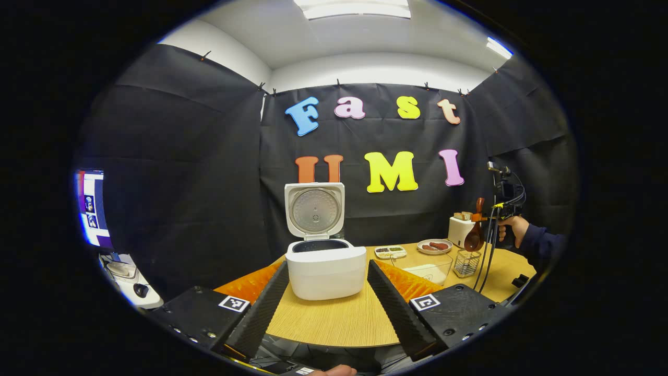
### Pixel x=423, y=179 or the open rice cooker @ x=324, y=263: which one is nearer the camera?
the open rice cooker @ x=324, y=263

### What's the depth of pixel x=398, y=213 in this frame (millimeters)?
Estimated at 1004 millimeters.

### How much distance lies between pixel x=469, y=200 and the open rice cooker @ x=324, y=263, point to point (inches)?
I get 45.3 inches.

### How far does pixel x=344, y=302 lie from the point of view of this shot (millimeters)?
Around 377 millimeters.

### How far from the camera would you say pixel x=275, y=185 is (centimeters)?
It's roughly 116.8 centimeters from the lens.

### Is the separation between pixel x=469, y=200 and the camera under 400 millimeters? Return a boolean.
false

